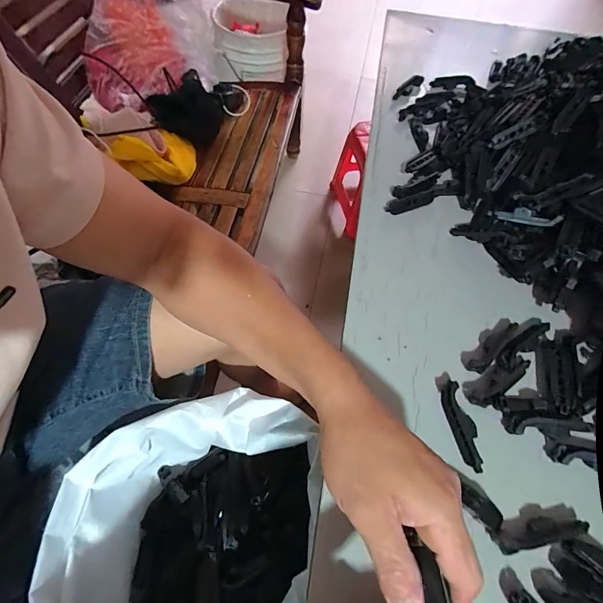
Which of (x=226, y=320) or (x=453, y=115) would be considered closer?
(x=226, y=320)

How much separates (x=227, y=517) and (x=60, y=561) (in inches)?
6.96

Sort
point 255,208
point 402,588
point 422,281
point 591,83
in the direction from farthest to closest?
point 255,208, point 591,83, point 422,281, point 402,588

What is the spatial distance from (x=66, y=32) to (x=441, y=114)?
1000 mm

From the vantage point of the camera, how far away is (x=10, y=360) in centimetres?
23.8

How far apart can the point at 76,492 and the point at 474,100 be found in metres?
0.758

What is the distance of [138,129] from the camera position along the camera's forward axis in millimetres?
736

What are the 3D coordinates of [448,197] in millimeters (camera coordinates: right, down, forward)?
(196, -139, 453)

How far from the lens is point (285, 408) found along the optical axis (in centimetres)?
42.5

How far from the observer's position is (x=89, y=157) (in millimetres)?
241

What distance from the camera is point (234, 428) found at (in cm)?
40.9

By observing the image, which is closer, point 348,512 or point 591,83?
point 348,512

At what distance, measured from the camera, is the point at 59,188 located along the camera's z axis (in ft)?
0.723

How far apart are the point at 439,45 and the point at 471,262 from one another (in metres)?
0.592

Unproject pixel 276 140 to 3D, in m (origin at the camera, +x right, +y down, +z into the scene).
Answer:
(-0.065, -0.421, 0.882)

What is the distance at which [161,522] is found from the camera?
44.3 cm

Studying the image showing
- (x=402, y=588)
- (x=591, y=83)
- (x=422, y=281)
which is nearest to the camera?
(x=402, y=588)

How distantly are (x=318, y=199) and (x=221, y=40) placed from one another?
597 millimetres

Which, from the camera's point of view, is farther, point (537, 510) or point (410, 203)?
point (410, 203)

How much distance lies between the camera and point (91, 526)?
1.253 feet

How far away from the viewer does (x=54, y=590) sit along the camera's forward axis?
0.343 m

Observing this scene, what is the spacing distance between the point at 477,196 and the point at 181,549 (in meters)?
0.578

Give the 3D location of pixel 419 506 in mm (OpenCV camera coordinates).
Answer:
(68, 117, 198)
